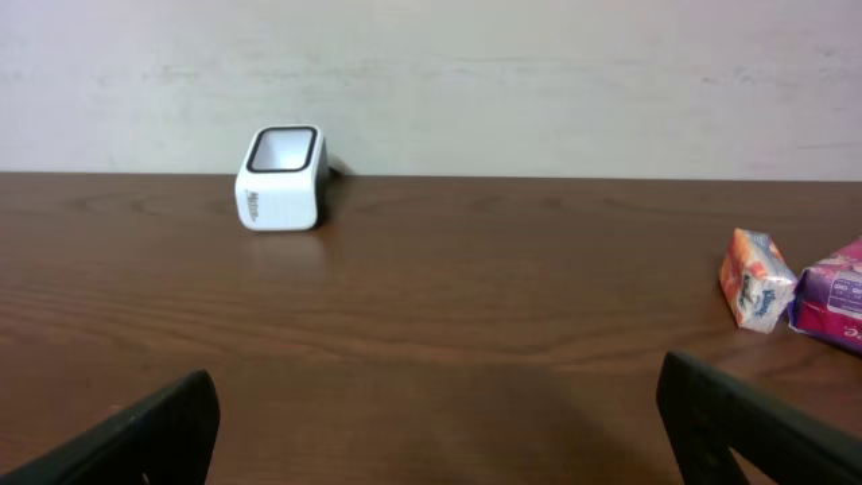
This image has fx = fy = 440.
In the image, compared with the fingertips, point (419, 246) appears higher.
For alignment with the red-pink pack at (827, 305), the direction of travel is right.
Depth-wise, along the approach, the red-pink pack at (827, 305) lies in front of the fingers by 19.5 centimetres.
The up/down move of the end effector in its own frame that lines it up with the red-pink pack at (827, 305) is 10.1 centimetres down.
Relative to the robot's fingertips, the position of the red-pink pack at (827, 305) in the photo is higher.
